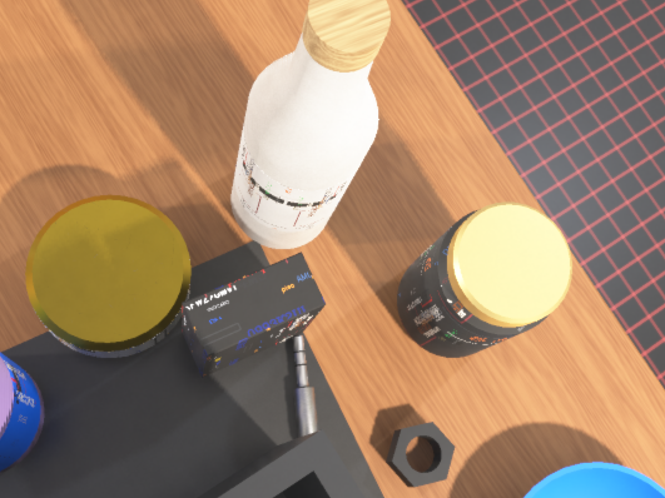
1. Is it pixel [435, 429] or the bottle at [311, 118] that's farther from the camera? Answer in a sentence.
I'd go with pixel [435, 429].
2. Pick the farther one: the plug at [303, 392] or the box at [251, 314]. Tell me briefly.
The plug, by depth.
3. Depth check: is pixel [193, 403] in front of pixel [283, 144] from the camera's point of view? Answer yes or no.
No
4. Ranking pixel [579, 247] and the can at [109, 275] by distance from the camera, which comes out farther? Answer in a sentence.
Pixel [579, 247] sits farther back.
